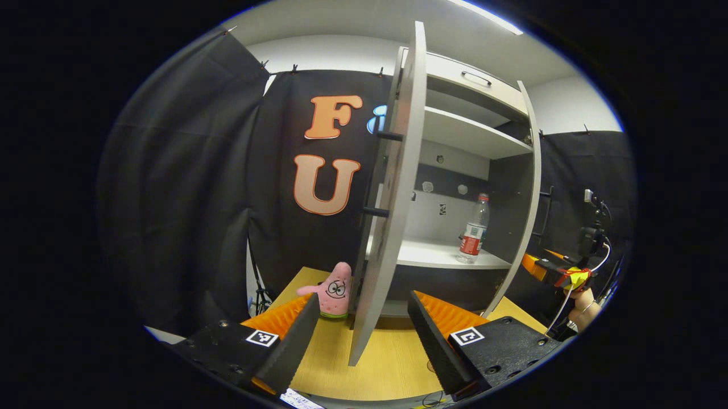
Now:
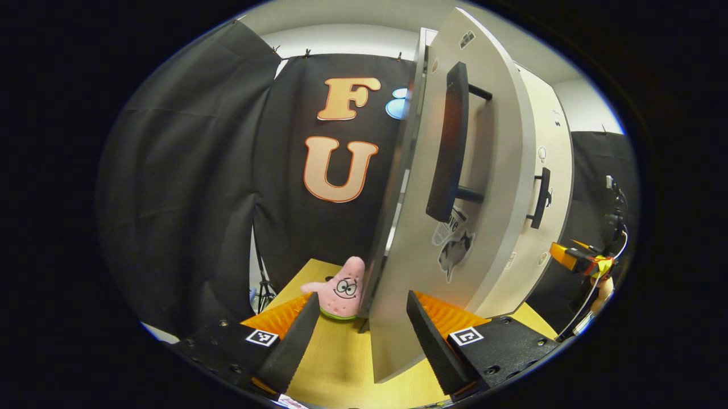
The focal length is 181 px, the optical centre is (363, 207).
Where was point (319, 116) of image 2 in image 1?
[306, 134]
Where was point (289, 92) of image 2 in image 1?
[277, 110]
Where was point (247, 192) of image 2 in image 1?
[242, 207]
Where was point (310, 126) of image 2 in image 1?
[298, 145]
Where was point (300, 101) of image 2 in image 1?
[288, 119]
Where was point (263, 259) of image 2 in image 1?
[259, 269]
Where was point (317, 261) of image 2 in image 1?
[308, 269]
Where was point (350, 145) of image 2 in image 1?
[335, 163]
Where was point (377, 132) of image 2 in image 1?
[359, 150]
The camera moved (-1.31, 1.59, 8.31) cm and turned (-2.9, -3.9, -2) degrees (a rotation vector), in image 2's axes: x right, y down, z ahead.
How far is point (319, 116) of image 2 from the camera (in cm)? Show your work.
Match in image 1: (306, 134)
Lens distortion: too large to triangulate
Estimated depth ≈ 73.9 cm
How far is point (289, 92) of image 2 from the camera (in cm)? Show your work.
Match in image 1: (277, 110)
Lens distortion: too large to triangulate
Estimated depth ≈ 72.5 cm
